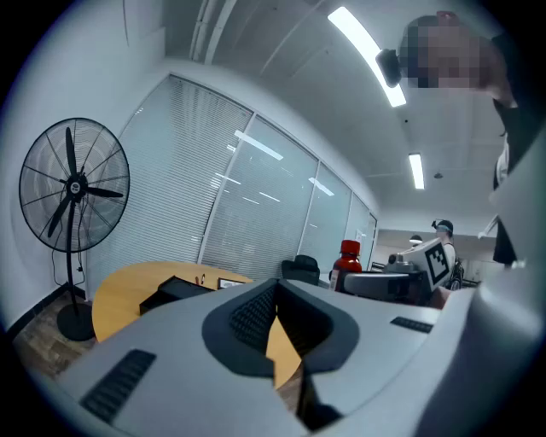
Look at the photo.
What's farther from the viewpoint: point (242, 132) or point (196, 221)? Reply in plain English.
For point (242, 132) versus point (196, 221), the deeper object is point (242, 132).
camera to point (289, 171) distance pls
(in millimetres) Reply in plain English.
Point (289, 171) is at a depth of 1512 millimeters.
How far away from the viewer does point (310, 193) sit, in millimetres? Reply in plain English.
Point (310, 193) is at a depth of 1713 millimeters.
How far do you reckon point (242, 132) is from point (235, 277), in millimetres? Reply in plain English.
In the real scene, point (242, 132) and point (235, 277) are separated by 1385 millimeters, point to point.
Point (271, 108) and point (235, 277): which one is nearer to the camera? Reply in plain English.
Checking point (271, 108) against point (235, 277), the one with less depth is point (235, 277).
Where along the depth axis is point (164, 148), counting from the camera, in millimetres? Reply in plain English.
The scene depth at point (164, 148) is 814 millimeters.
